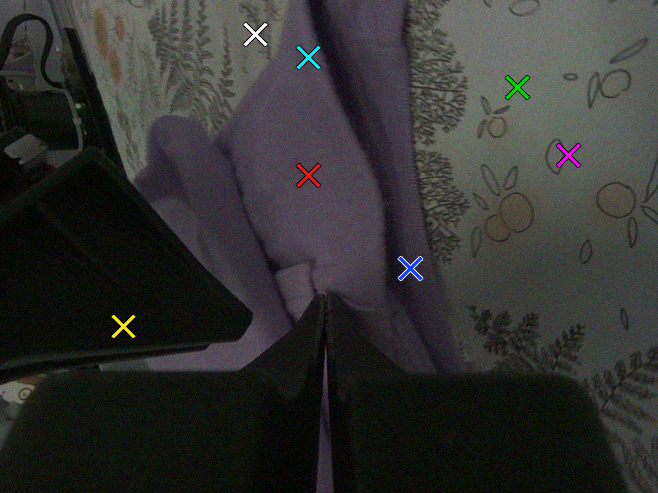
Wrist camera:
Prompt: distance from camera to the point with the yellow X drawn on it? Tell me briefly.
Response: Looks like 12.7 cm.

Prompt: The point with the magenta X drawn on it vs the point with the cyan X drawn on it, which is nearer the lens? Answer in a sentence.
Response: The point with the magenta X drawn on it is closest.

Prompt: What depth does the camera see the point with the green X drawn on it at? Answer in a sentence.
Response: That's 10.6 cm.

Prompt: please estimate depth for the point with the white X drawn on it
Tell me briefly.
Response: About 18.7 cm.

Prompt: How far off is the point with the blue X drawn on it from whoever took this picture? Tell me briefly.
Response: Somewhere near 14.3 cm.

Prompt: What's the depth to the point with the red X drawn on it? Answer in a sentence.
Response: The depth is 15.3 cm.

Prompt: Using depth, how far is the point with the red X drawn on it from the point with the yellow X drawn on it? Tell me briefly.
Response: roughly 8.2 cm

